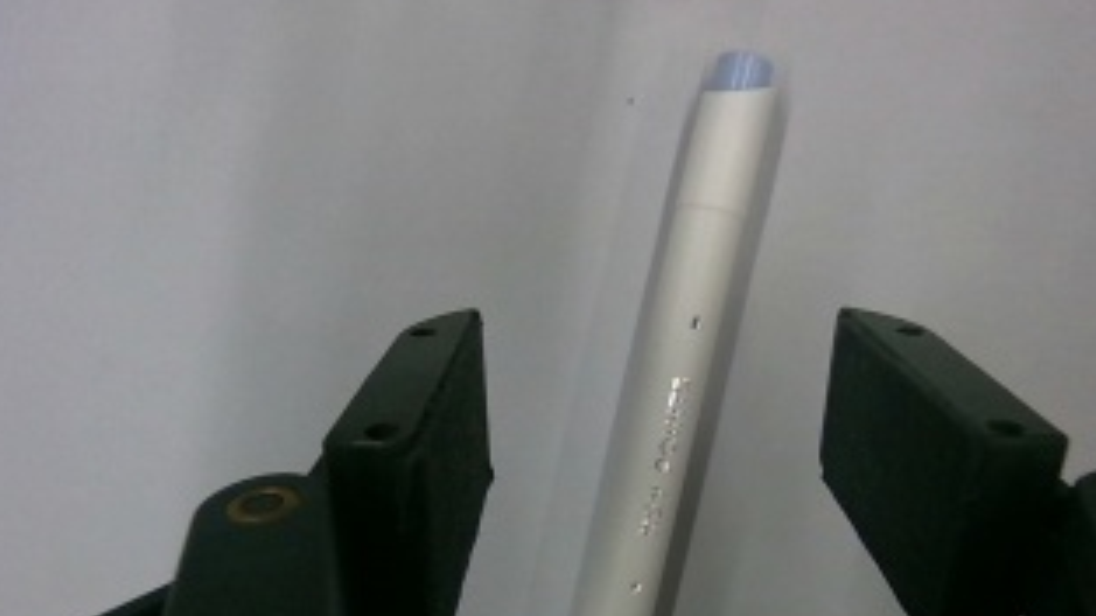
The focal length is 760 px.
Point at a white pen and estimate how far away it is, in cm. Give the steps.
Pixel: (670, 456)
Edges: (617, 427), (691, 445)
Span in the image = √((691 - 617)² + (445 - 427)²) = 76 px
Physical span ≈ 1.5 cm
Distance from the camera = focal length · physical span / span in the image = 760 · 1.5 / 76 = 15.0 cm
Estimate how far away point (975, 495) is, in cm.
7.3
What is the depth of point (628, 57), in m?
0.14
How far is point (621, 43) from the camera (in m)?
0.14
